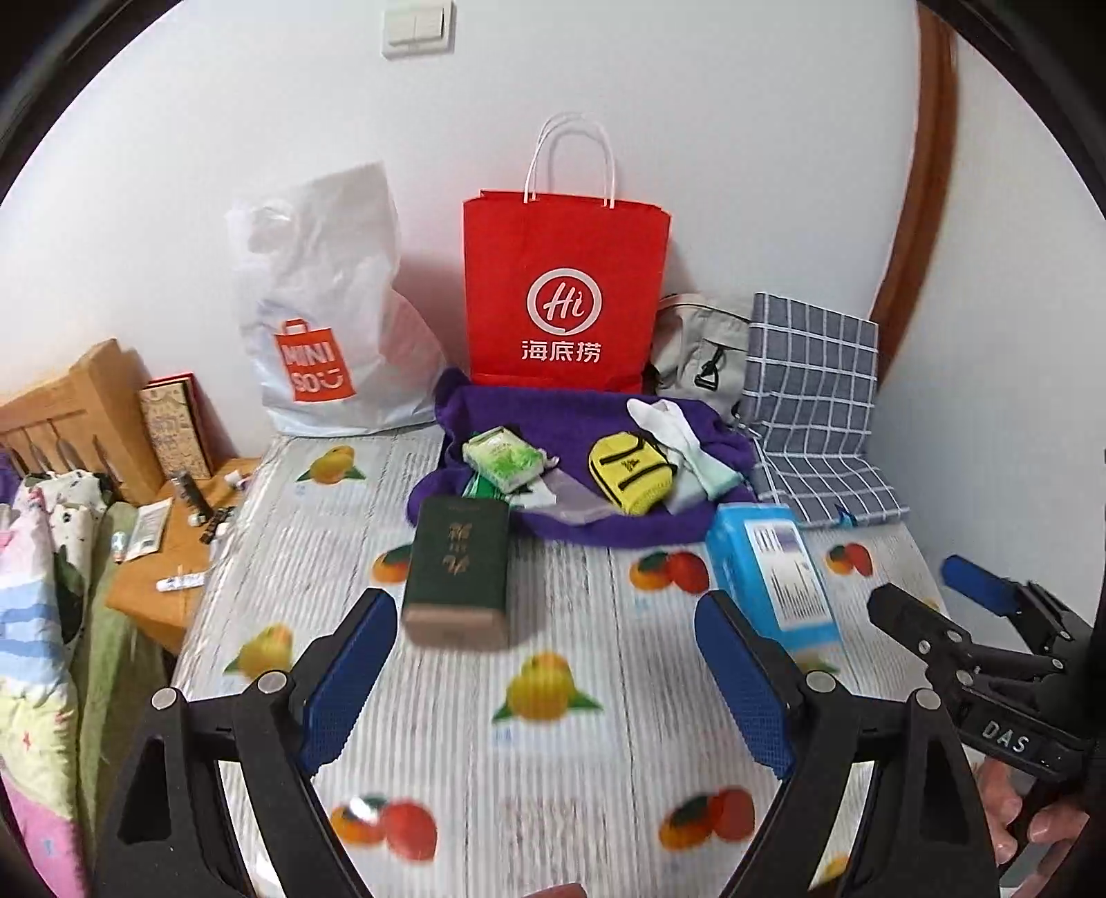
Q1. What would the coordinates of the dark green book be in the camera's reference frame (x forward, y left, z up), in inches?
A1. (12.5, 2.7, -2.7)

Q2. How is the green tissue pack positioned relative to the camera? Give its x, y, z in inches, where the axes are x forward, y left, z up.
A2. (16.9, 1.8, 0.9)

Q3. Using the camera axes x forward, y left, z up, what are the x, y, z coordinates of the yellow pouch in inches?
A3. (16.7, -3.4, 0.2)

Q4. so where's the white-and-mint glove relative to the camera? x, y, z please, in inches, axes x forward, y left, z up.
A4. (16.8, -5.7, 1.6)

